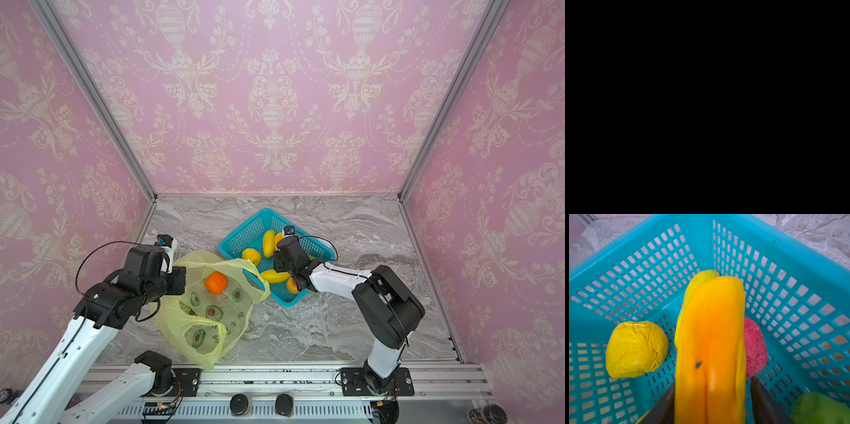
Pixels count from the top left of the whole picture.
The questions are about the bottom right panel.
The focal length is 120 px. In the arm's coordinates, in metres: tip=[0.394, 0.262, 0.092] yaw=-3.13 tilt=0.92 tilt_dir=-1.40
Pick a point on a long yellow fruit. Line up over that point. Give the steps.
Long yellow fruit: at (710, 332)
Spot straight below the gripper: (713, 383)
Offset right in the image ≈ 0.004 m
Offset up in the image ≈ 0.030 m
Image right, in the arm's axes = (cos(yaw), sin(yaw)) = (cos(-3.13), sin(-3.13)) = (-1.000, -0.012)
Image up, in the arm's axes = (-sin(yaw), cos(yaw)) = (0.012, -1.000)
Move = offset right × image right + offset up × image up = 0.004 × (-1.000, -0.012) + 0.030 × (0.012, -1.000) = (-0.004, -0.030) m
Goal = tip + move = (0.394, 0.262) + (-0.004, -0.030) = (0.390, 0.232) m
Distance to move = √((-0.004)² + (-0.030)²) = 0.030 m
Already lined up (within 0.02 m)? 0.030 ≥ 0.02, so no
